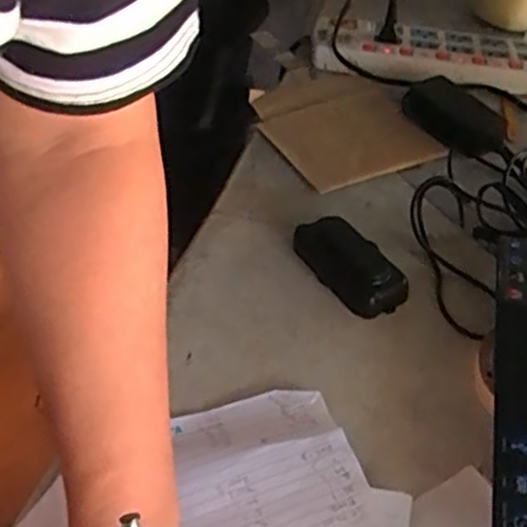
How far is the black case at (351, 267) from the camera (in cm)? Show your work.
Edges: (305, 223), (393, 312)
Physical size ≈ 10.1 cm
Apparent size = √((393 - 305)² + (312 - 223)²) = 125 px
Focal length ≈ 690 px
Distance from the camera = focal length × physical size / apparent size = 690 × 10.1 / 125 = 55.8 cm
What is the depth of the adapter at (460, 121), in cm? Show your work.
Edges: (410, 87), (499, 149)
Physical size ≈ 11.6 cm
Apparent size = √((499 - 410)² + (149 - 87)²) = 108 px
Distance from the camera = focal length × physical size / apparent size = 690 × 11.6 / 108 = 74.1 cm
